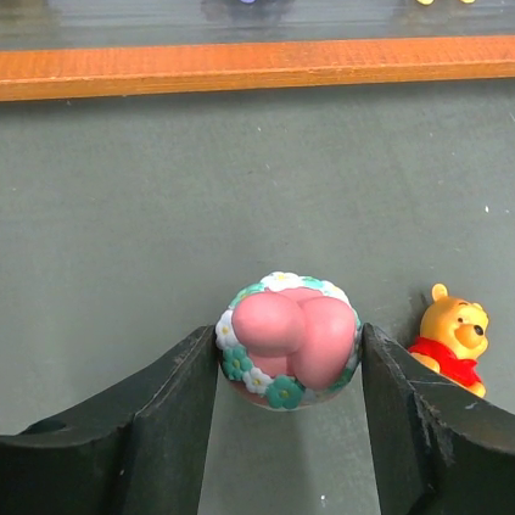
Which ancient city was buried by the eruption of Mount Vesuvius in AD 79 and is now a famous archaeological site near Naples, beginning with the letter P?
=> Pompeii
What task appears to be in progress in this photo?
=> The gripper appears to be picking up or placing a small toy with a floral rim.
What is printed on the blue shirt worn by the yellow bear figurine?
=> The bear's shirt is red, not blue.
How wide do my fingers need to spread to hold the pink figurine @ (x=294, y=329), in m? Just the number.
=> 0.041
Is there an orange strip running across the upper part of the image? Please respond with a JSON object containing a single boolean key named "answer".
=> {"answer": true}
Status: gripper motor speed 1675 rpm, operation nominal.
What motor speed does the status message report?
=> 1675 rpm
